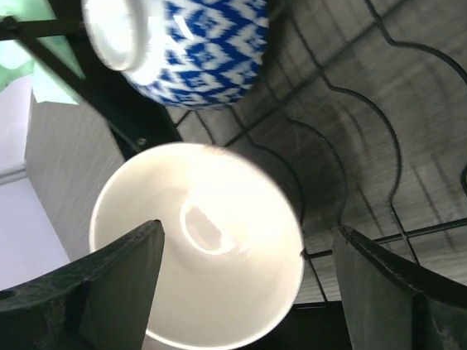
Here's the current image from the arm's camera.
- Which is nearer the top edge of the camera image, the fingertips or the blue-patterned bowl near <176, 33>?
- The blue-patterned bowl near <176, 33>.
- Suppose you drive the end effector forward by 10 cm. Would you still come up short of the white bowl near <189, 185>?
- No.
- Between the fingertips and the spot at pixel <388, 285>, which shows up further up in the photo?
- The fingertips.
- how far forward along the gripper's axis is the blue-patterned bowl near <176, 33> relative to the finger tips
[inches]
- 3.3 in.
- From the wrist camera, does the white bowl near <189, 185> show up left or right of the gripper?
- Left.
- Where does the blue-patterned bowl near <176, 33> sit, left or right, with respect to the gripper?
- Left.
